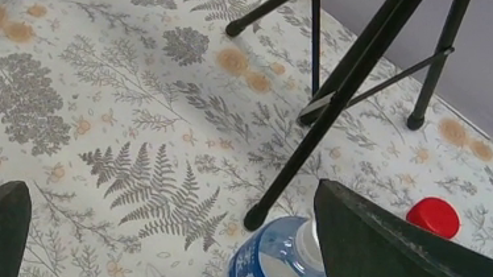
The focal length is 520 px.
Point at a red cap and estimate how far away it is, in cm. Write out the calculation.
Pixel: (433, 216)
Edge pixels: (414, 205), (459, 225)
Apparent size = sqrt((459 - 414)^2 + (225 - 205)^2) = 49 px
Physical size: about 3.4 cm
Depth = focal length * physical size / apparent size = 520 * 3.4 / 49 = 36.1 cm
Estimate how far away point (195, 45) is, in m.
0.63
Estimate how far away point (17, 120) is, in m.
0.53
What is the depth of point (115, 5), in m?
0.64
